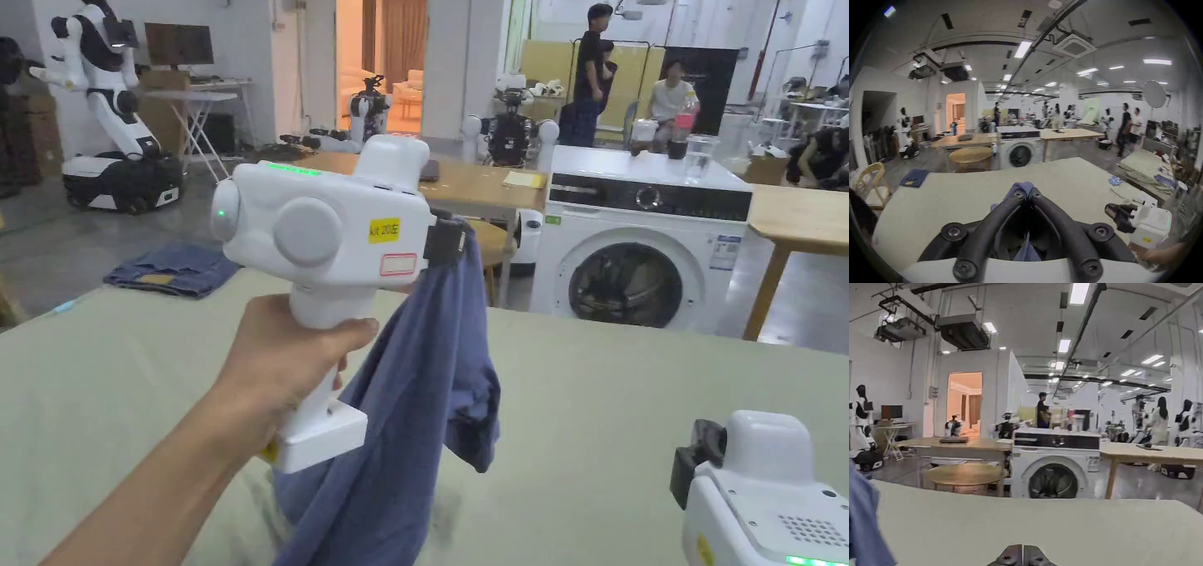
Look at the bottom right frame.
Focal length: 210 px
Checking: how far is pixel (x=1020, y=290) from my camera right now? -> approximately 606.0cm
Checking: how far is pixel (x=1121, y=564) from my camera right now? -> approximately 42.3cm
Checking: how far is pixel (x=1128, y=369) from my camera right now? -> approximately 779.7cm
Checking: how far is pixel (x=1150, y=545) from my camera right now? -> approximately 50.1cm
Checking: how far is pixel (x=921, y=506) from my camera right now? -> approximately 73.7cm
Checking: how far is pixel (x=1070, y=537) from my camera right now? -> approximately 57.8cm
